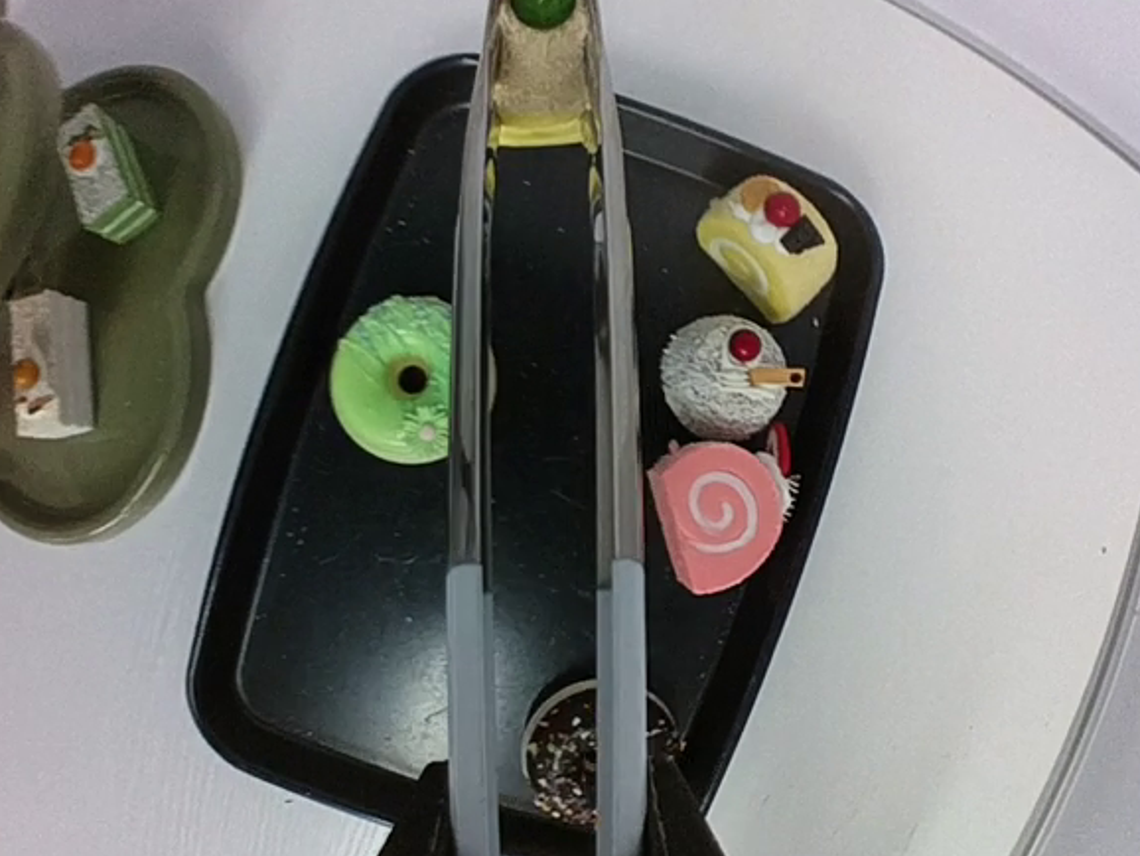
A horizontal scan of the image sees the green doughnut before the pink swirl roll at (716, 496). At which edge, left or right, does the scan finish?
right
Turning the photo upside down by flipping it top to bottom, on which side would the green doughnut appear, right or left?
left
